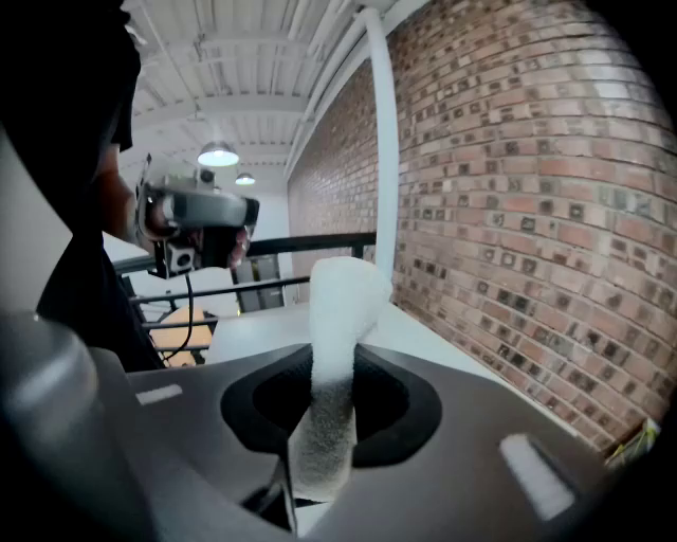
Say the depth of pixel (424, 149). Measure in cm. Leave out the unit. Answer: 56.6
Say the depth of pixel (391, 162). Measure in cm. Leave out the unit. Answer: 59.0
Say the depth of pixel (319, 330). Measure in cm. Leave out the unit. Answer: 10.1
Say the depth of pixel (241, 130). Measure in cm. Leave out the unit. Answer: 220.1
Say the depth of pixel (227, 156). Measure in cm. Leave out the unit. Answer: 147.9
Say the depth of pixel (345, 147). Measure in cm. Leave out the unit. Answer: 120.3
